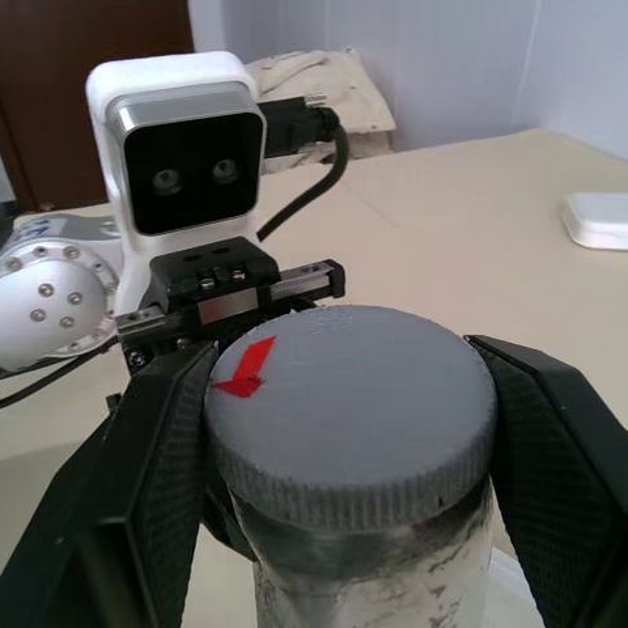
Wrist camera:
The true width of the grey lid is 0.044 metres.
